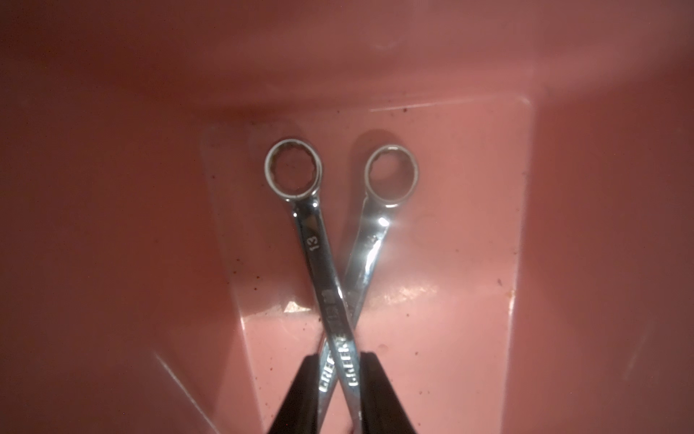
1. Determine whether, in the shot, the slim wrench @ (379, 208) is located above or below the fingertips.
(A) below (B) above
(B)
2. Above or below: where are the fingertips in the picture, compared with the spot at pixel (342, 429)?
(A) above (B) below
(A)
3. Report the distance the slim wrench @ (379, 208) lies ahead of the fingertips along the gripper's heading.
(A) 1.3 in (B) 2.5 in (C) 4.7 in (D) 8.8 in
(A)
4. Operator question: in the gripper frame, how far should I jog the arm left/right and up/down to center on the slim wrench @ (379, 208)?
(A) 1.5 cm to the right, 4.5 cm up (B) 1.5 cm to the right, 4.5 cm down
(A)
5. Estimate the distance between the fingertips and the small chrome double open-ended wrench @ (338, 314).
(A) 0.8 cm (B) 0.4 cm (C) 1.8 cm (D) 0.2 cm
(C)
